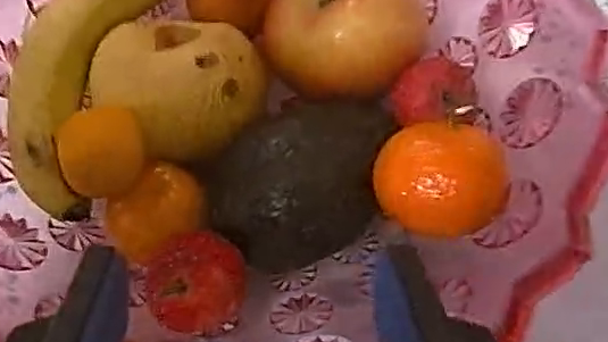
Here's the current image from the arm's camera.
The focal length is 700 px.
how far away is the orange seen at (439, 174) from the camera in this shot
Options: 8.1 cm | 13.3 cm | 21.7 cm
21.7 cm
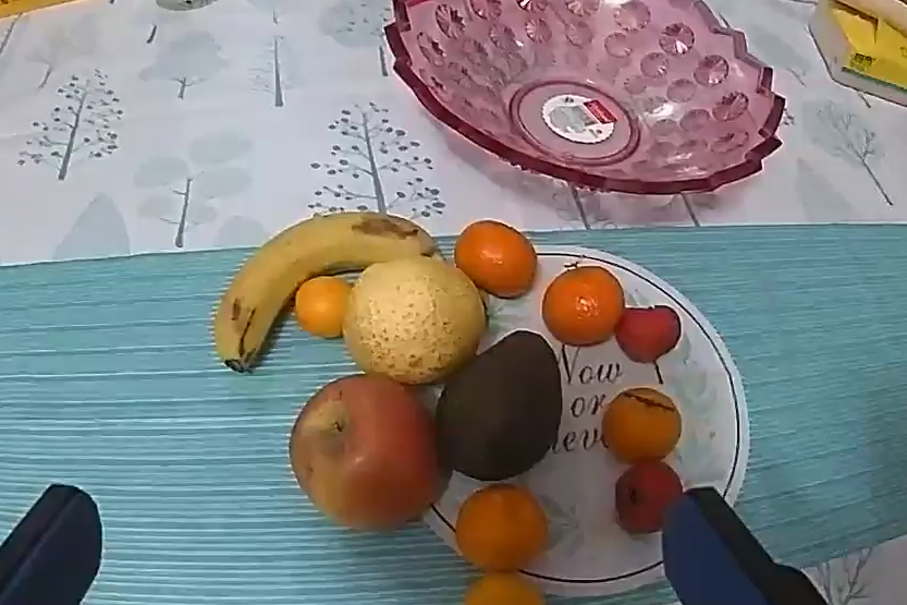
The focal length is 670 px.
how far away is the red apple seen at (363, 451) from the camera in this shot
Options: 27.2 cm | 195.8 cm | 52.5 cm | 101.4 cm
27.2 cm
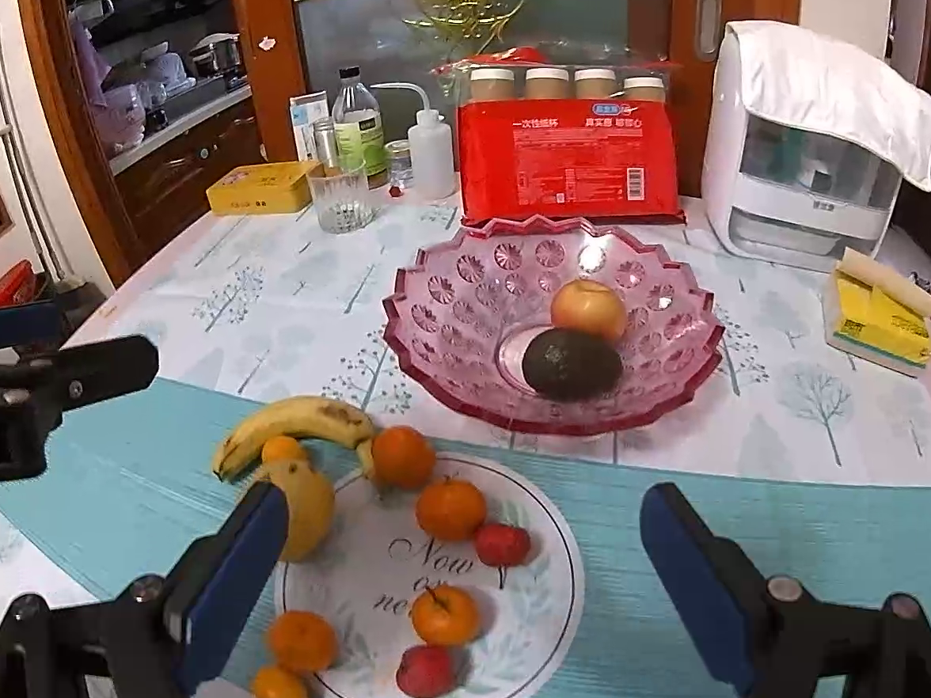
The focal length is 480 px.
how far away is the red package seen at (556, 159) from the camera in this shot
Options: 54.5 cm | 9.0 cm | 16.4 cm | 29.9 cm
54.5 cm
